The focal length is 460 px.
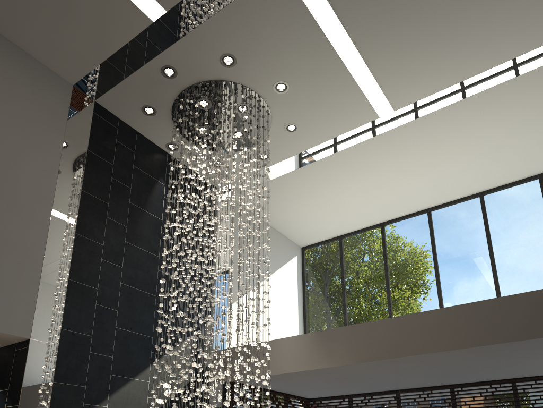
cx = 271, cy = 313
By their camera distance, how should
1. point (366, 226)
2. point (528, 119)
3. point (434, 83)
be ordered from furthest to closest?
point (366, 226) > point (528, 119) > point (434, 83)

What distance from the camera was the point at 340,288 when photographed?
8.76m

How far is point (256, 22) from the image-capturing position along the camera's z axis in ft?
15.4

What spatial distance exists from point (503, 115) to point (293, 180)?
9.93 feet

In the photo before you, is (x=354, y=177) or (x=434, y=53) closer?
(x=434, y=53)

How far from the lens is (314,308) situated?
29.5ft

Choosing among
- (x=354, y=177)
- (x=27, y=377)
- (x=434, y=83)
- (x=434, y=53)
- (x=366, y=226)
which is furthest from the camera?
(x=366, y=226)

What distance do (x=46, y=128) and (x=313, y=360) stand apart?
414 cm

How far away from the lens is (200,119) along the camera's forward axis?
6.01m

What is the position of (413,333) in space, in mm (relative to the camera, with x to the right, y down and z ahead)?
(1648, 229, 5292)

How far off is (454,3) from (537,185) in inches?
146

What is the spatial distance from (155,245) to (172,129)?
4.84 feet

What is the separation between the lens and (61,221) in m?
5.00

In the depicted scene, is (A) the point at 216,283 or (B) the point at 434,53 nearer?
(B) the point at 434,53

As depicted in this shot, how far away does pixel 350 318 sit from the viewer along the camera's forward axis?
27.8ft

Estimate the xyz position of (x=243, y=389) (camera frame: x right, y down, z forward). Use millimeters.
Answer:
(-438, 1157, 7060)

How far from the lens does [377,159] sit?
22.4ft

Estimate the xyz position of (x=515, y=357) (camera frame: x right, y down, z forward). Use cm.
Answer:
(285, 51, 535)

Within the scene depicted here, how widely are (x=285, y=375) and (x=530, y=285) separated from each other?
12.9 ft

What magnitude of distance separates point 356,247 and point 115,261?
4.85 m

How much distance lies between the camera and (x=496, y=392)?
6746 millimetres

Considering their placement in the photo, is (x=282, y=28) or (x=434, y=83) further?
(x=434, y=83)

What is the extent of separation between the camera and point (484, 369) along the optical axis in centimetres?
598
